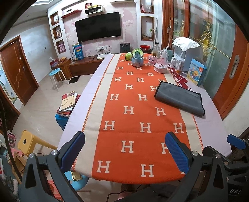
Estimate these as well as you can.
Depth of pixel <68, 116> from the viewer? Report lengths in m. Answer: About 0.739 m.
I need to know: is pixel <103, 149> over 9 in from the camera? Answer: yes
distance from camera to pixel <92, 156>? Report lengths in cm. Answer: Somewhere near 30.8 cm.
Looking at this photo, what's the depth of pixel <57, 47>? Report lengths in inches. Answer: It's about 74.0 in away.
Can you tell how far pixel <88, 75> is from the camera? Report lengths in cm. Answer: Roughly 223.9 cm.
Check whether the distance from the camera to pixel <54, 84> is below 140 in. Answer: yes
